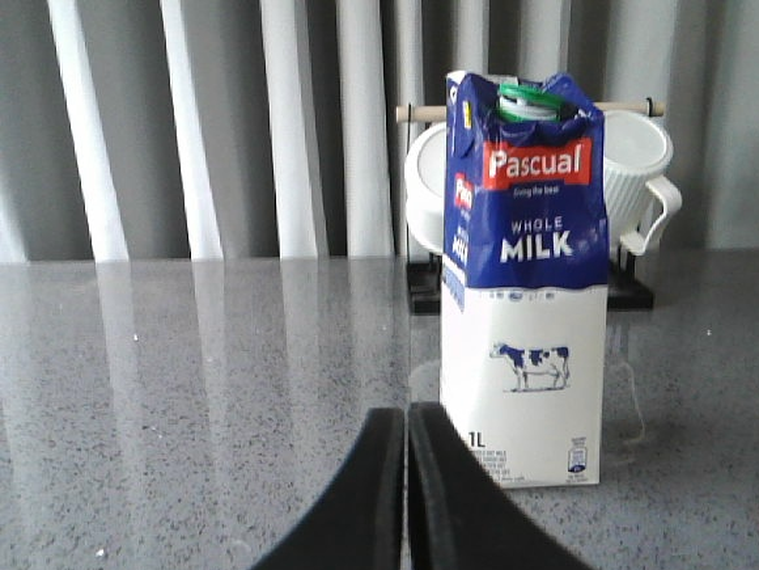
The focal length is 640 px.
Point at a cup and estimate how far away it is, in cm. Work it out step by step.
Pixel: (637, 144)
Opposite edges: (636, 112), (647, 250)
Span in pixels = sqrt((647 - 636)^2 + (250 - 112)^2) = 138 px
Physical span ≈ 11.8 cm
Distance = focal length * physical span / span in pixels = 640 * 11.8 / 138 = 54.7 cm
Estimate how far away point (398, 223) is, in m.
0.790
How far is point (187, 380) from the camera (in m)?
0.463
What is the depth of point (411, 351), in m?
0.504
